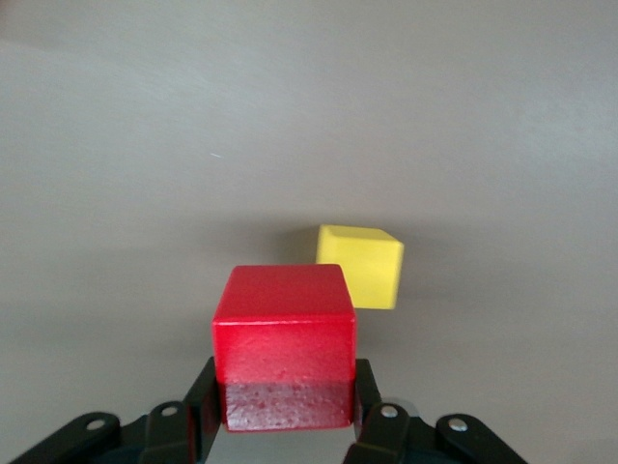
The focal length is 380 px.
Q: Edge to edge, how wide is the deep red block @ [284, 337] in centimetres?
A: About 5.0 cm
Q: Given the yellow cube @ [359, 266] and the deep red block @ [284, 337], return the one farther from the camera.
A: The yellow cube
